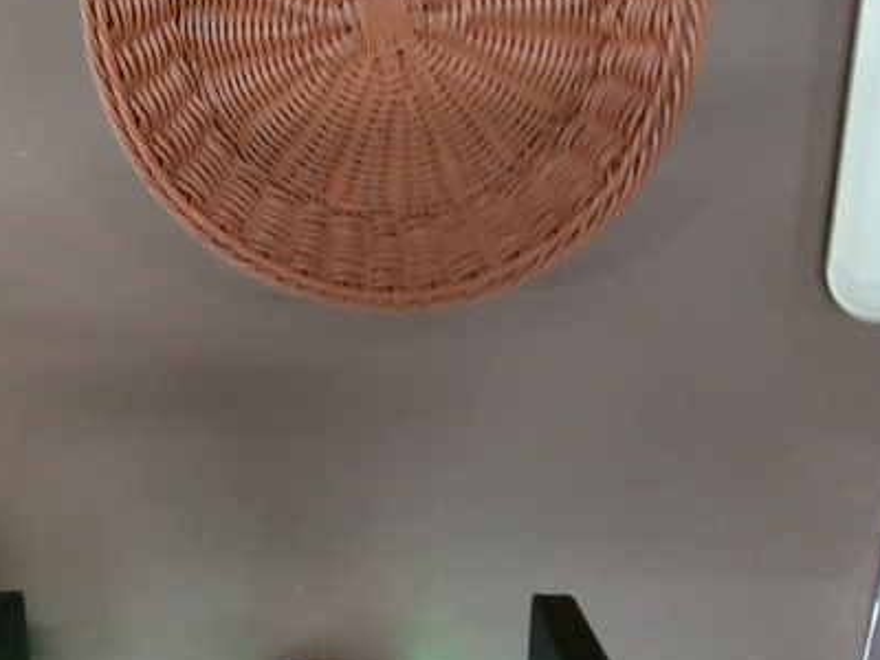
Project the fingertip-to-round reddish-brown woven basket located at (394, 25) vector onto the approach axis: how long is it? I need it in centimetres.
Around 30.5 centimeters
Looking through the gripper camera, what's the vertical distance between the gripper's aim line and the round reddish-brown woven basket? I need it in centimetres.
Up: 16.2 centimeters
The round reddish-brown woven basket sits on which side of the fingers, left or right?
Right
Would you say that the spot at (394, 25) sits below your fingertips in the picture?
No
